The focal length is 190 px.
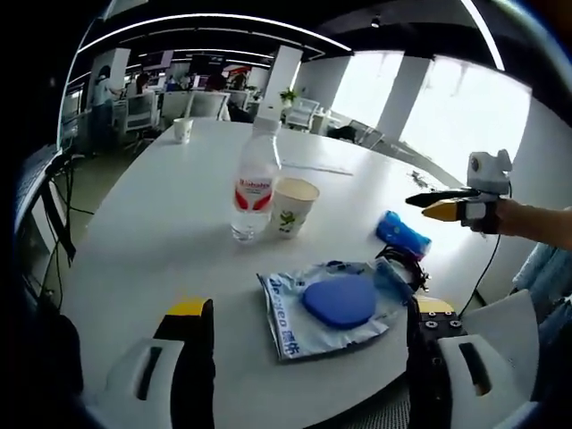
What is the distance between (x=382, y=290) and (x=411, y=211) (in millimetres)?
447

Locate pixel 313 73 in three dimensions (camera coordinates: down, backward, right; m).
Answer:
(-4.172, -4.190, 0.275)

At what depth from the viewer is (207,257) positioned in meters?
0.229

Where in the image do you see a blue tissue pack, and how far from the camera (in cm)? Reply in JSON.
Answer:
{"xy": [402, 234], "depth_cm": 39.4}

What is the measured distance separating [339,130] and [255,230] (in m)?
2.721

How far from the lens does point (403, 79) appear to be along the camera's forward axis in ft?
7.039

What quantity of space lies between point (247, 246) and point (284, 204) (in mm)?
83

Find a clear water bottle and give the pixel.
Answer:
(255, 183)

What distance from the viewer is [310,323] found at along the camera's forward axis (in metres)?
0.194

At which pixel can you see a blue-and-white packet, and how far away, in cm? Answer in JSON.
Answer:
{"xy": [287, 321], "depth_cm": 18.7}

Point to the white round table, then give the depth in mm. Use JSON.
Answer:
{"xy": [161, 232], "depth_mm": 229}

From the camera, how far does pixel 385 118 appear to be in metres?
2.631

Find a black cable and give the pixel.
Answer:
[407,266]

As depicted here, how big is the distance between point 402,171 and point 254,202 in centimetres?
119.0

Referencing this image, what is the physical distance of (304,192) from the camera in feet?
0.973

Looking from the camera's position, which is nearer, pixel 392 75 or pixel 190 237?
pixel 190 237

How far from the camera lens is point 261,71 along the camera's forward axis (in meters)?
4.046

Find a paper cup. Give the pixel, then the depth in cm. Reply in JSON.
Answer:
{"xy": [293, 206], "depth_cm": 26.1}

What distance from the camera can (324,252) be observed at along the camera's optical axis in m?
0.307

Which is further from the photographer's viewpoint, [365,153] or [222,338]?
[365,153]

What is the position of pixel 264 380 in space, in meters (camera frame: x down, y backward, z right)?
(0.155, -0.132, -0.038)

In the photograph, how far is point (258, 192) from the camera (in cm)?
22.0
